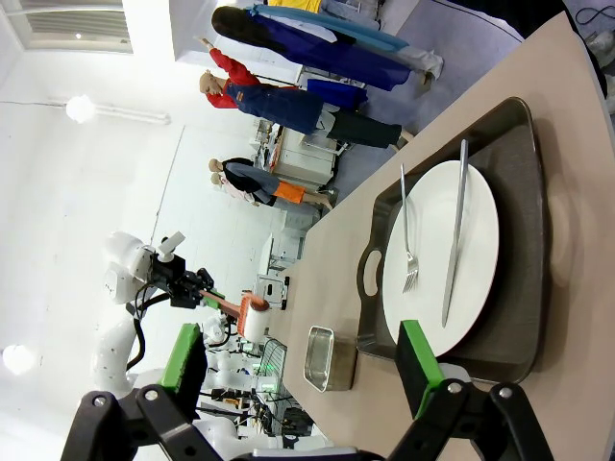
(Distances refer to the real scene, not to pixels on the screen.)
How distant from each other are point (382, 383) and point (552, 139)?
43.0 cm

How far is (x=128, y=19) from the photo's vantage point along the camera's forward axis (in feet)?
7.49

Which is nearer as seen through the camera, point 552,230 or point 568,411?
point 568,411

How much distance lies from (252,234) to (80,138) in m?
2.99

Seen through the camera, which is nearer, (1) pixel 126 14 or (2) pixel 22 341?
(1) pixel 126 14

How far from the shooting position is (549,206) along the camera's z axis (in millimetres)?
279

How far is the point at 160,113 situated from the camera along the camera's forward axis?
4.45m

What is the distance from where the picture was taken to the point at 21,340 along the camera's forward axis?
144.80 inches

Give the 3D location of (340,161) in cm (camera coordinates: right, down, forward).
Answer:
(39.5, -93.3, 430.1)

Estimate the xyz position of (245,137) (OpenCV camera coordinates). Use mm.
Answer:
(-944, -1458, 4979)

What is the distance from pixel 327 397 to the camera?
2.416 feet

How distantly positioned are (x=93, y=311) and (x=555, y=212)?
16.829ft

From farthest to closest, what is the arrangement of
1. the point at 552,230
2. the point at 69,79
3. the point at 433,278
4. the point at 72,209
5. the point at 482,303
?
the point at 72,209, the point at 69,79, the point at 433,278, the point at 482,303, the point at 552,230

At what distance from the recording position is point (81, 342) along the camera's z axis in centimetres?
400.9

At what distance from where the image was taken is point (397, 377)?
48.2 centimetres

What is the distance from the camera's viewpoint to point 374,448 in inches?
18.94

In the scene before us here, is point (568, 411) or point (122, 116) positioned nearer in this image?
point (568, 411)

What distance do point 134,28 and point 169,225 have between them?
2.74 metres

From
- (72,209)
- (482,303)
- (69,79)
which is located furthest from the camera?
(72,209)

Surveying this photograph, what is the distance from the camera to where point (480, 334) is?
0.34 meters

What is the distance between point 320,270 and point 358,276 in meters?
0.40

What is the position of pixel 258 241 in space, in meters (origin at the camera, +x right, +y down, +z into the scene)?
(-0.719, 0.076, 4.867)

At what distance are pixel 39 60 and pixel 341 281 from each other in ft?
14.85
